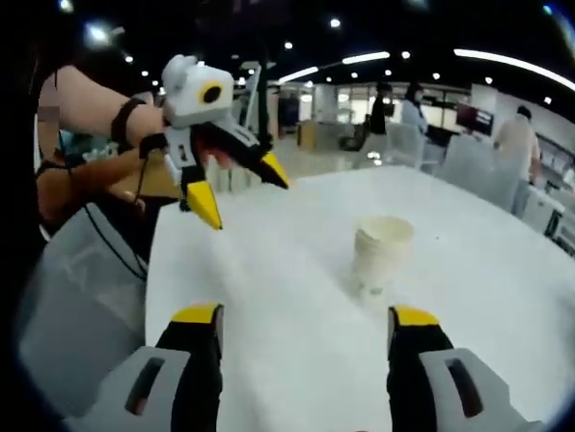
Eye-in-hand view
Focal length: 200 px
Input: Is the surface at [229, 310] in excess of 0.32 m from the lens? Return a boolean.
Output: False
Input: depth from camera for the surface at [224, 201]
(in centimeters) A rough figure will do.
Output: 58 cm.
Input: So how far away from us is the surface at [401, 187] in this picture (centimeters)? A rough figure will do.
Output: 69 cm.
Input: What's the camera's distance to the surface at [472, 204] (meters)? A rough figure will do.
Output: 0.57 m.
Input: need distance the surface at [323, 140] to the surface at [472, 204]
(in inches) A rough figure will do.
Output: 195 in.
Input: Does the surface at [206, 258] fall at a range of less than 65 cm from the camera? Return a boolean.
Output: True
